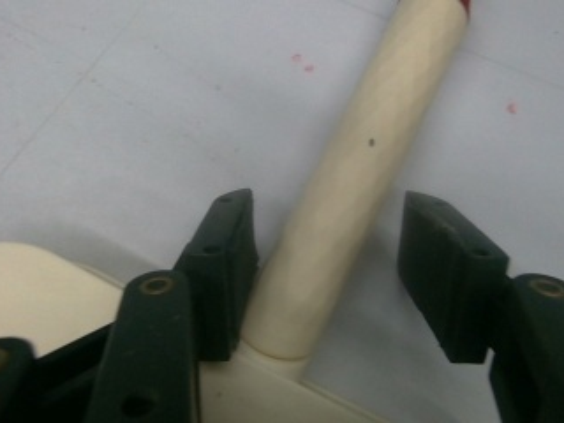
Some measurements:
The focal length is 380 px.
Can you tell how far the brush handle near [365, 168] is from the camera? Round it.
Depth: 4 inches.
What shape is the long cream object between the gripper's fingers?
Cylindrical
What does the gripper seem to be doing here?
Lining up to grasp a cream rod
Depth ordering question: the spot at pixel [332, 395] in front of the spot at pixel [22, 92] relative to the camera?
Yes.
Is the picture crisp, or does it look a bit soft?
The picture looks a bit soft and grainy rather than crisp.
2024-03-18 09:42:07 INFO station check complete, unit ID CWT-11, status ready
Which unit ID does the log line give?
The log line gives the unit ID as CWT-11.
